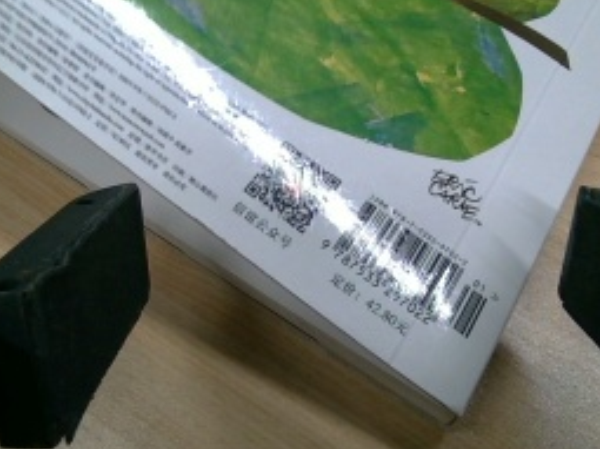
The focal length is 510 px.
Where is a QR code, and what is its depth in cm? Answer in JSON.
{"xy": [288, 184], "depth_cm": 10.7}
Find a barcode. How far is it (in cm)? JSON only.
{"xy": [396, 257], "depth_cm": 10.5}
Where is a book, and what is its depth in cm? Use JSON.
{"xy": [340, 76], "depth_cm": 11.7}
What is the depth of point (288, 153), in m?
0.109
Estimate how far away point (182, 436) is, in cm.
10.4
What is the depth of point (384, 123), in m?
0.115
